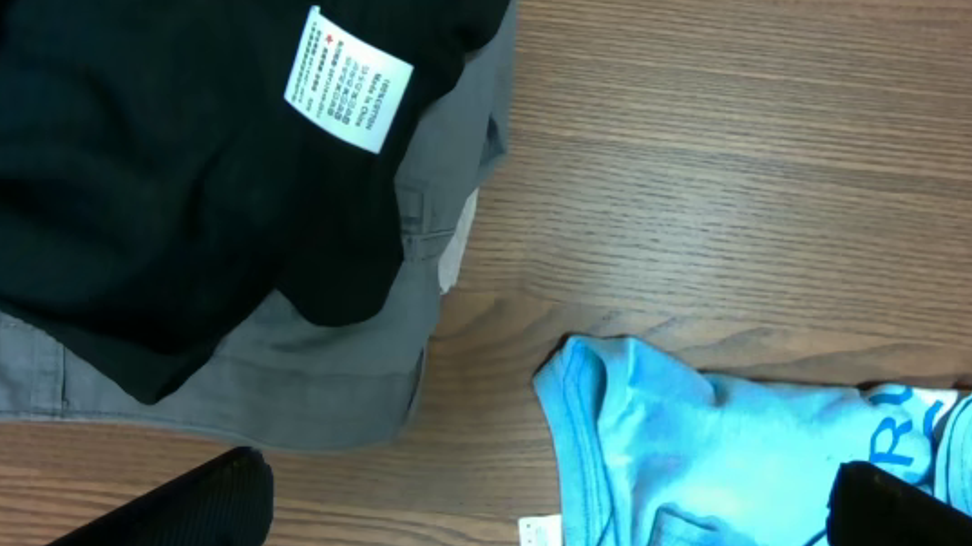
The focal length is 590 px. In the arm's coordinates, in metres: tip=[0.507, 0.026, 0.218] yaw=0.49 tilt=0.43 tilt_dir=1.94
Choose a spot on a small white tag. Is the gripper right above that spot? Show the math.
Small white tag: at (348, 80)
Spot straight below the gripper: (529, 325)
Gap right in the image ≈ -0.049 m
Gap up in the image ≈ 0.082 m
Image right, in the arm's axes = (cos(yaw), sin(yaw)) = (cos(0.49), sin(0.49)) = (0.882, 0.471)
Image up, in the arm's axes = (-sin(yaw), cos(yaw)) = (-0.471, 0.882)
Move = gap right · image right + gap up · image up = -0.049 · (0.882, 0.471) + 0.082 · (-0.471, 0.882) = (-0.082, 0.049) m
Goal = tip + move = (0.507, 0.026) + (-0.082, 0.049) = (0.425, 0.075) m
Distance to move = √((-0.082)² + 0.049²) = 0.096 m
Lined up (within 0.02 m)? 0.096 ≥ 0.02, so no
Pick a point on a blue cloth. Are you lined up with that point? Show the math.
Blue cloth: at (703, 454)
Spot straight below the gripper: (529, 325)
Gap right in the image ≈ 0.095 m
Gap up in the image ≈ -0.070 m
Image right, in the arm's axes = (cos(yaw), sin(yaw)) = (cos(0.49), sin(0.49)) = (0.882, 0.471)
Image up, in the arm's axes = (-sin(yaw), cos(yaw)) = (-0.471, 0.882)
Move = gap right · image right + gap up · image up = 0.095 · (0.882, 0.471) + (-0.070) · (-0.471, 0.882) = (0.117, -0.017) m
Goal = tip + move = (0.507, 0.026) + (0.117, -0.017) = (0.624, 0.009) m
Distance to move = √(0.117² + (-0.017)²) = 0.118 m
Lined up (within 0.02 m)? 0.118 ≥ 0.02, so no
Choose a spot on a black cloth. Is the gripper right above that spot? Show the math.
Black cloth: at (172, 201)
Spot straight below the gripper: (529, 325)
Gap right in the image ≈ -0.105 m
Gap up in the image ≈ 0.052 m
Image right, in the arm's axes = (cos(yaw), sin(yaw)) = (cos(0.49), sin(0.49)) = (0.882, 0.471)
Image up, in the arm's axes = (-sin(yaw), cos(yaw)) = (-0.471, 0.882)
Move = gap right · image right + gap up · image up = -0.105 · (0.882, 0.471) + 0.052 · (-0.471, 0.882) = (-0.117, -0.004) m
Goal = tip + move = (0.507, 0.026) + (-0.117, -0.004) = (0.390, 0.022) m
Distance to move = √((-0.117)² + (-0.004)²) = 0.117 m
Lined up (within 0.02 m)? 0.117 ≥ 0.02, so no
